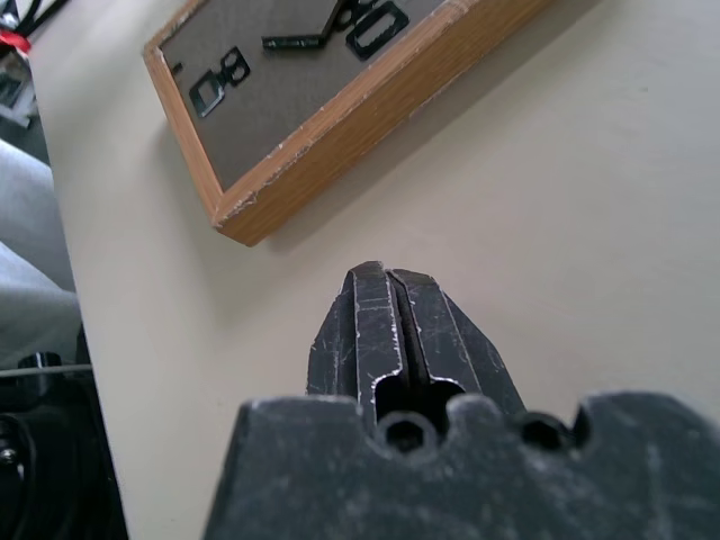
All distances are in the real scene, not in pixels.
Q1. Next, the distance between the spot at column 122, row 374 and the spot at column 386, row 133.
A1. Roughly 5.9 in

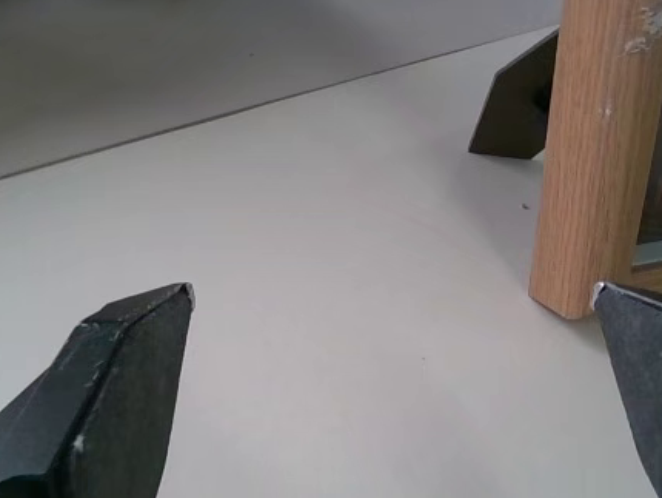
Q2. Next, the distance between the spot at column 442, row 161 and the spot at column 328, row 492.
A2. Roughly 6.1 in

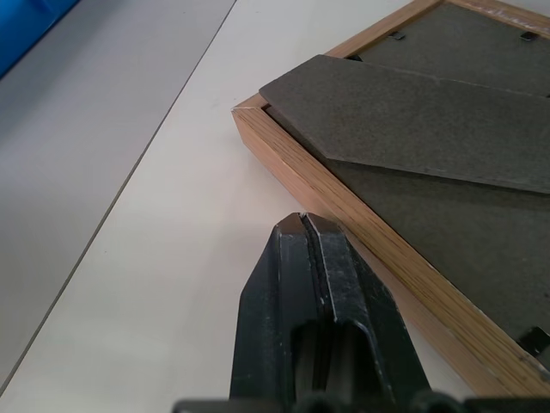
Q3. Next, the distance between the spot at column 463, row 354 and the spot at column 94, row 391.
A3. Roughly 4.0 in

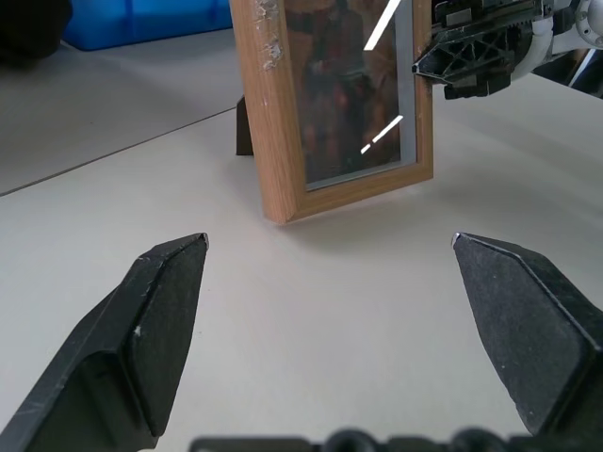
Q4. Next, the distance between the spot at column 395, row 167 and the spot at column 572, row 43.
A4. Roughly 5.7 in

